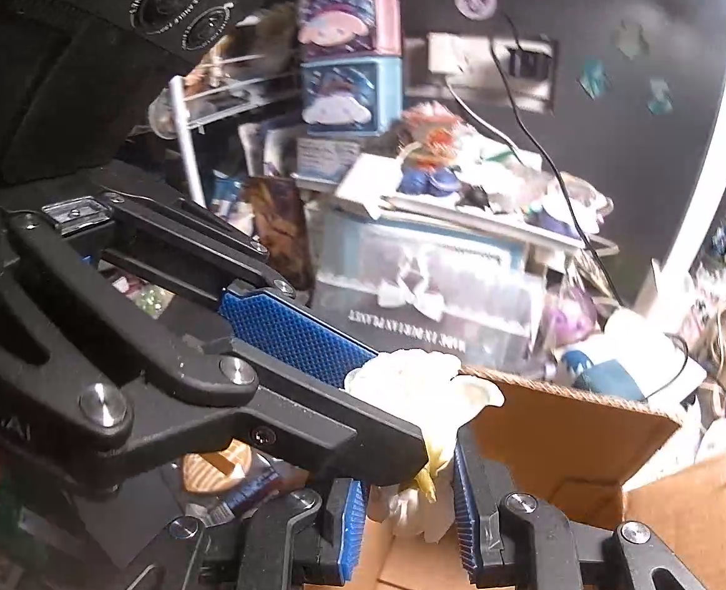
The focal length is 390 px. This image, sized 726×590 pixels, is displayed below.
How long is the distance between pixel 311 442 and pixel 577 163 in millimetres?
482

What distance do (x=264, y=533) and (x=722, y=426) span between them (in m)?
0.40

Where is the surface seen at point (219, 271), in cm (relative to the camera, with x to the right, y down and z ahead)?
(-4.6, -0.8, 11.8)

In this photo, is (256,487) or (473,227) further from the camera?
(473,227)

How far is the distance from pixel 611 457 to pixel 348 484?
0.489 feet

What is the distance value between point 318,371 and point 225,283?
0.138ft

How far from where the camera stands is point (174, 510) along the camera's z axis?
11.01 inches

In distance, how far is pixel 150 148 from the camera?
20.84 inches

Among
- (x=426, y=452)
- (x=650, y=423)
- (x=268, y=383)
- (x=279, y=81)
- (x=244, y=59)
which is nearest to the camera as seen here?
(x=268, y=383)

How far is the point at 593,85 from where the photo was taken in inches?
13.74

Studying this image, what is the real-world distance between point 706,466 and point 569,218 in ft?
0.77

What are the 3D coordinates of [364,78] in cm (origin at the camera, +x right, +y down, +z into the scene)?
(-0.4, -23.2, 36.5)

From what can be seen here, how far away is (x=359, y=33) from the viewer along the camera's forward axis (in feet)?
1.07

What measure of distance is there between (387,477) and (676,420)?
134mm

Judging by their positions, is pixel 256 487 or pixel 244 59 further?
pixel 244 59

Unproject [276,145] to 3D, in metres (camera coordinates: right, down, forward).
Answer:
(-0.117, -0.198, 0.476)

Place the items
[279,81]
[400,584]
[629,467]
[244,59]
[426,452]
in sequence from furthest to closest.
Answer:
1. [279,81]
2. [244,59]
3. [400,584]
4. [629,467]
5. [426,452]

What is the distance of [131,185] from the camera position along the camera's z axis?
113 mm

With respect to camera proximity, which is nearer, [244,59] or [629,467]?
[629,467]

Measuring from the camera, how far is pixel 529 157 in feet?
1.41

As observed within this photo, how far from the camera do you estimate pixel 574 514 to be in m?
0.19

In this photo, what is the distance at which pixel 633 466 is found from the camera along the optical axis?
14.7 cm

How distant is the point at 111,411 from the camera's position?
1.62 inches
